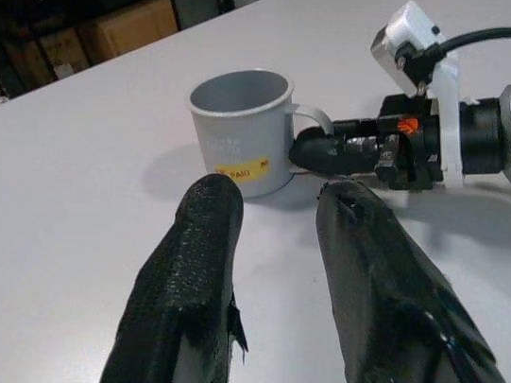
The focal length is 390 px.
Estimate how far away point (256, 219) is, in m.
0.302
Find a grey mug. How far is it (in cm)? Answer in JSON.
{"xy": [241, 130], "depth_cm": 28.1}
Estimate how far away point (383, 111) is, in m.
0.291
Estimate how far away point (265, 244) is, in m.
0.282
